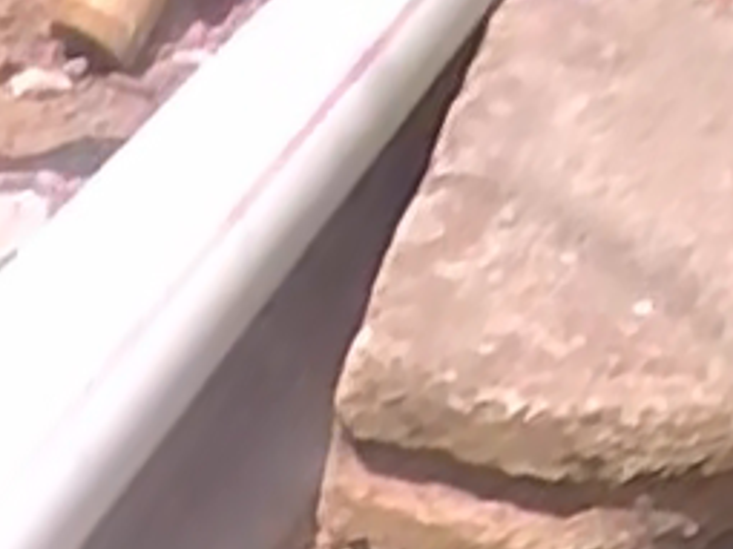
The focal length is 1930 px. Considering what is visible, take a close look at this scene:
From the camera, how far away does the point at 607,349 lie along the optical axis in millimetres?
763

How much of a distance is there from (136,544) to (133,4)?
17.64 inches

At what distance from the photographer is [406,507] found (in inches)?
30.38

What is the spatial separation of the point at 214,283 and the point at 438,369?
0.095 m

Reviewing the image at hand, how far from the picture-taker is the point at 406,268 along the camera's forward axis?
0.800m

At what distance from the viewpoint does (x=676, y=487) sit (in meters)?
0.750

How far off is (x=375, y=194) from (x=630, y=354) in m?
0.187

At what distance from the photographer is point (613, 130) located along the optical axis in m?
0.907

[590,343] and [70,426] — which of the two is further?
[590,343]

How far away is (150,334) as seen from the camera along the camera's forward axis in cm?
67.5

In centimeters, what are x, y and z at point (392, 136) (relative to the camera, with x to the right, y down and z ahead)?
(1.2, -6.3, 89.7)

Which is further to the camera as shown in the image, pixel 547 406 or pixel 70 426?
pixel 547 406

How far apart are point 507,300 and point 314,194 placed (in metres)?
0.091

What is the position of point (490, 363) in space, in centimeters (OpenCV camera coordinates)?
(4.8, 3.5, 75.4)

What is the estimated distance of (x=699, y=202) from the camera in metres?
0.857

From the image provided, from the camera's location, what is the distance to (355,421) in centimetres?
75.4

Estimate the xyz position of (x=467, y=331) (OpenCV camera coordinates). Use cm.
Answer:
(4.0, 2.3, 76.7)

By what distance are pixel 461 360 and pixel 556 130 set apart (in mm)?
178

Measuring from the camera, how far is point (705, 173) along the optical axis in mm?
880

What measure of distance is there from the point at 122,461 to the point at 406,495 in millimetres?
157

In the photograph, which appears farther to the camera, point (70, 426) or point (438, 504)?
point (438, 504)
